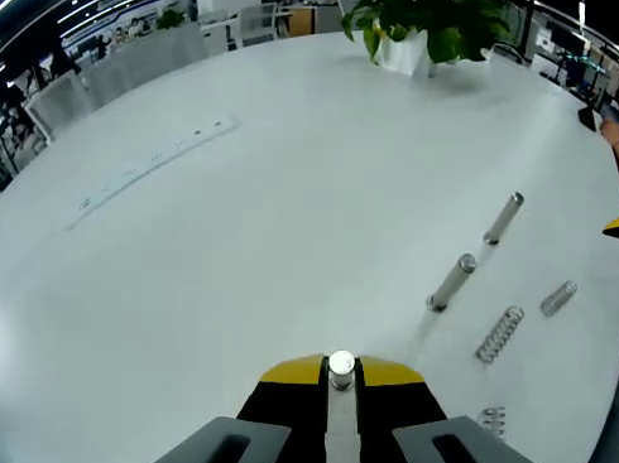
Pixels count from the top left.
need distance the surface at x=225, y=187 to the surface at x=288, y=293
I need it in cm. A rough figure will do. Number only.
14
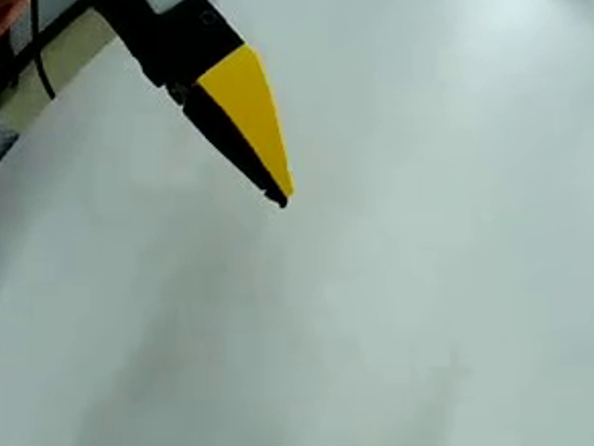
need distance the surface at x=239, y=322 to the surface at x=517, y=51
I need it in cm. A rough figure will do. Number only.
29
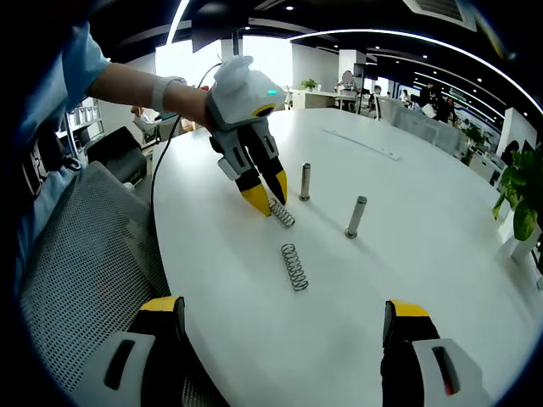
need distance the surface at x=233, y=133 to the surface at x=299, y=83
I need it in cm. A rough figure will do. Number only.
506
